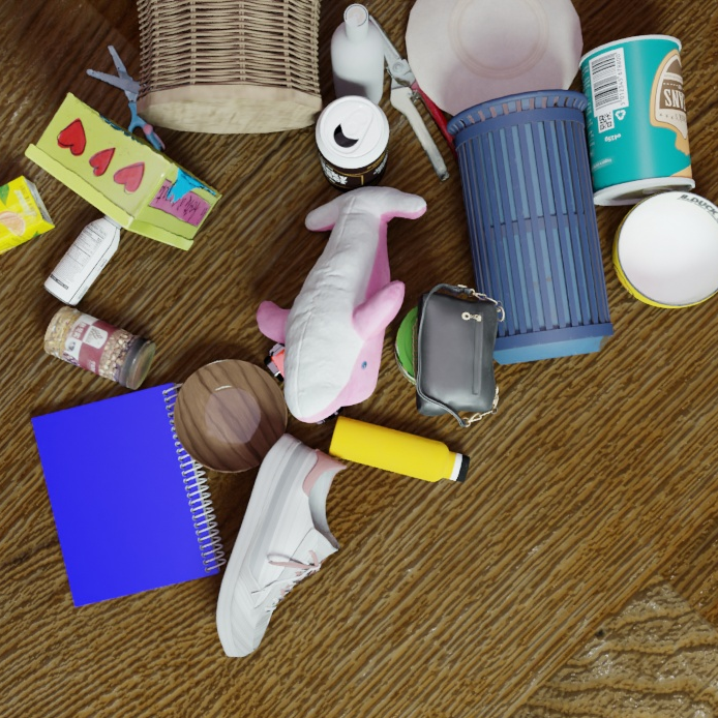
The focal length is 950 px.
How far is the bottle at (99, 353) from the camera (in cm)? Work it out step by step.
Endpoints: (48, 325), (149, 369)
Real span ≈ 11.8 cm
Apparent span = √((149 - 48)² + (369 - 325)²) = 110 px
Depth = focal length × real span / apparent span = 950 × 11.8 / 110 = 101.9 cm
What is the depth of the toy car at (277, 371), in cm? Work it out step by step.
Endpoints: (267, 350), (330, 418)
Real span ≈ 9.7 cm
Apparent span = √((330 - 267)² + (418 - 350)²) = 93 px
Depth = focal length × real span / apparent span = 950 × 9.7 / 93 = 99.1 cm
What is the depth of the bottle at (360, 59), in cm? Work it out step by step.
Endpoints: (357, 3), (356, 95)
Real span ≈ 9.1 cm
Apparent span = √((357 - 356)² + (95 - 3)²) = 92 px
Depth = focal length × real span / apparent span = 950 × 9.1 / 92 = 94.0 cm
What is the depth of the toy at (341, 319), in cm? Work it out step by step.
Endpoints: (374, 185), (300, 421)
Real span ≈ 25.1 cm
Apparent span = √((374 - 300)² + (421 - 185)²) = 247 px
Depth = focal length × real span / apparent span = 950 × 25.1 / 247 = 96.5 cm
